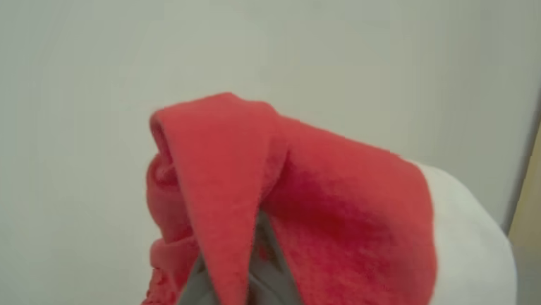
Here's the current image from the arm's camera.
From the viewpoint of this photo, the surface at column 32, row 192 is 32.3 centimeters away.
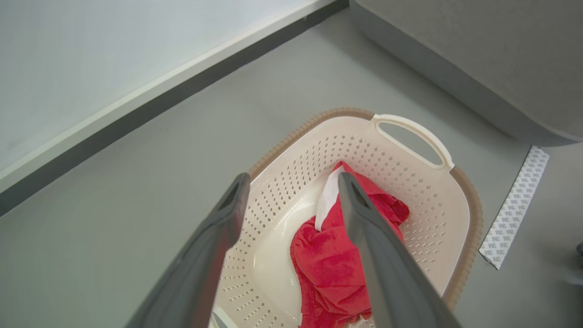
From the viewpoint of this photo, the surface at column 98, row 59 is 30.2 centimeters away.
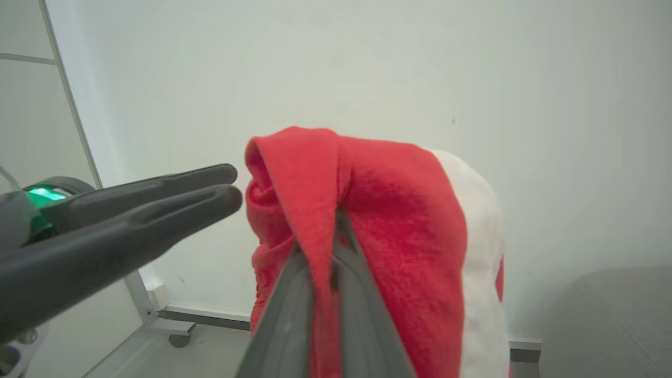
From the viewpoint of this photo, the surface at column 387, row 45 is 48.4 centimeters away.
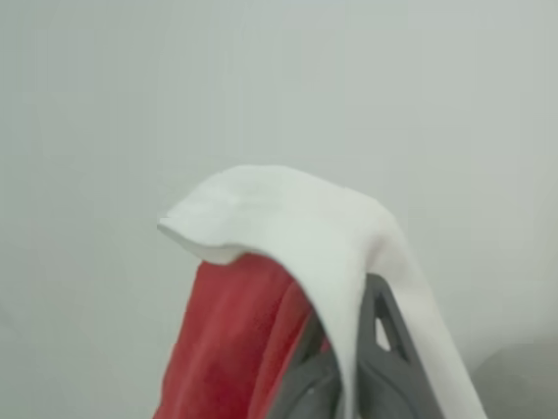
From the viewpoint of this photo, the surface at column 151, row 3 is 44.2 centimeters away.
